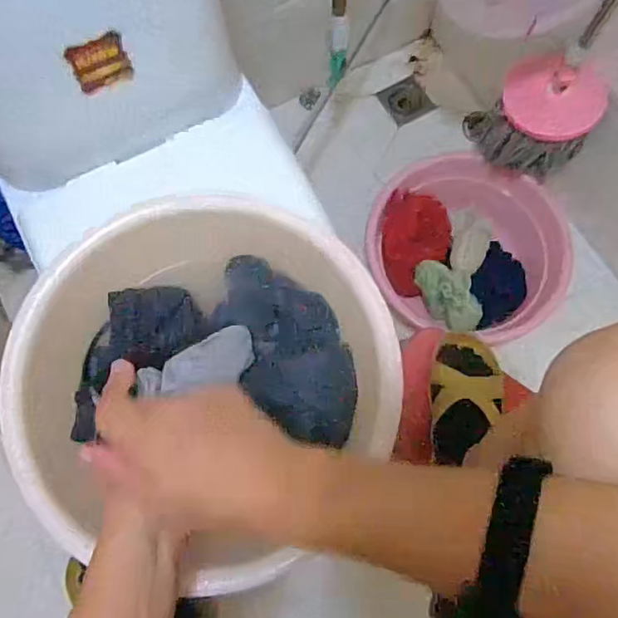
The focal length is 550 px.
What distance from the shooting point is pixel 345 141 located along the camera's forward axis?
1.227 m

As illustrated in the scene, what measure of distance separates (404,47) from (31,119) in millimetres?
908

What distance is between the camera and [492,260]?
106.4cm

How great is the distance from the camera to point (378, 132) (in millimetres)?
1246

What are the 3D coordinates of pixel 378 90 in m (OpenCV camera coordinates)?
(0.166, -0.520, 1.302)

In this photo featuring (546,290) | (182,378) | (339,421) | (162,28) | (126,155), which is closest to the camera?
(182,378)

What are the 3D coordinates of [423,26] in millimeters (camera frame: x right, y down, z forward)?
(256, -634, 1223)

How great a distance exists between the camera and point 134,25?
64.3cm

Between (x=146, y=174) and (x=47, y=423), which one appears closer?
(x=47, y=423)

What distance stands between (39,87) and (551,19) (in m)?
0.743

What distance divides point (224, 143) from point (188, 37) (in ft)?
0.468

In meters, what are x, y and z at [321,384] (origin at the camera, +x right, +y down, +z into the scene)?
(0.012, 0.075, 0.546)

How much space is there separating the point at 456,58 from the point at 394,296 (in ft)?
1.954

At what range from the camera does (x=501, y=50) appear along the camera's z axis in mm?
1140

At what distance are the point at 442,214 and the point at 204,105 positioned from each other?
523mm

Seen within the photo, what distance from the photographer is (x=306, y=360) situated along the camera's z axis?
558mm

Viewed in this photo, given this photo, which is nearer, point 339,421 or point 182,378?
point 182,378

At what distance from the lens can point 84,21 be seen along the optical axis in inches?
24.04

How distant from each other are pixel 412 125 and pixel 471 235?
0.351 m

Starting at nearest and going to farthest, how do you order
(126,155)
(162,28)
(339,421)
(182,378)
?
(182,378)
(339,421)
(162,28)
(126,155)

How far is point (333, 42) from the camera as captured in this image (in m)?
0.894

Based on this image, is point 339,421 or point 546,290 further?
point 546,290

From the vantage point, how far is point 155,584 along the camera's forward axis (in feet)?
1.209
